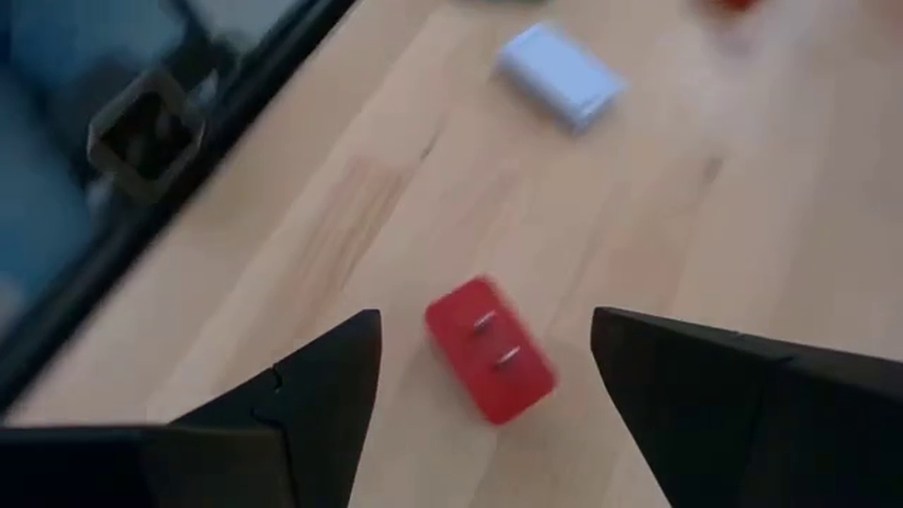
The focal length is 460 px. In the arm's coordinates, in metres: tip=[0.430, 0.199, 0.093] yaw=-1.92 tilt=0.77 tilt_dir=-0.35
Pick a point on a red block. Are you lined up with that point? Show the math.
Red block: pixel (490, 349)
Spot straight below the gripper: (483, 365)
Error right in the picture ≈ 0.002 m
Error up in the picture ≈ 0.006 m
Picture right, in the arm's axes = (cos(yaw), sin(yaw)) = (cos(-1.92), sin(-1.92)) = (-0.342, -0.940)
Picture up, in the arm's axes = (-sin(yaw), cos(yaw)) = (0.940, -0.342)
Move = error right × picture right + error up × picture up = 0.002 × (-0.342, -0.940) + 0.006 × (0.940, -0.342) = (0.005, -0.004) m
New position = tip + move = (0.430, 0.199) + (0.005, -0.004) = (0.435, 0.195) m
Length of the move = √(0.005² + (-0.004)²) = 0.006 m
Lined up (within 0.02 m)? 0.006 < 0.02, so yes
